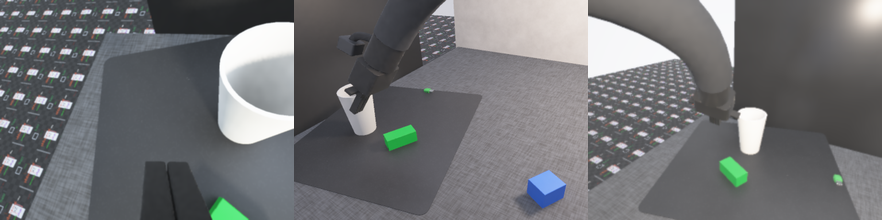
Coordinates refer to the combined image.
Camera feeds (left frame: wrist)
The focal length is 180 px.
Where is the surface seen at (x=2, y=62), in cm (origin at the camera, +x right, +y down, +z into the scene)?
(-149.6, -49.1, 185.1)

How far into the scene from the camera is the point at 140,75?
28.7 centimetres

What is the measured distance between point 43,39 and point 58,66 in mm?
472

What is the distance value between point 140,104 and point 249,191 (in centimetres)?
17.1

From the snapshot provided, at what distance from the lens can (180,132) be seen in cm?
23.6

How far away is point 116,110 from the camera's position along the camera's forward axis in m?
0.272

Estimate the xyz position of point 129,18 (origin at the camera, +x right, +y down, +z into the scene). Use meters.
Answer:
(-0.163, -0.854, 1.667)

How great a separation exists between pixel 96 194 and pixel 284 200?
0.212m

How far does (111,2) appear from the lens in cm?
182.6

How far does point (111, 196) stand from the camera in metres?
0.224

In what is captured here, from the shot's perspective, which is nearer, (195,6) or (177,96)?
(177,96)

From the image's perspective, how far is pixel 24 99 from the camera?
156.5 cm

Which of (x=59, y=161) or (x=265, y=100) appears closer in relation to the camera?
(x=265, y=100)

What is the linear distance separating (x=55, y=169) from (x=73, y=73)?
144.6 centimetres

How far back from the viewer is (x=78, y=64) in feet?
5.205

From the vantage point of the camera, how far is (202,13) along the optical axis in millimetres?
530

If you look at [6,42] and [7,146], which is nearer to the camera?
[7,146]

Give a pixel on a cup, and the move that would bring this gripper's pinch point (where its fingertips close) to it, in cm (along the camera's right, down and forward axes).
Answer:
[257,83], offset (10.8, -6.7, 8.2)
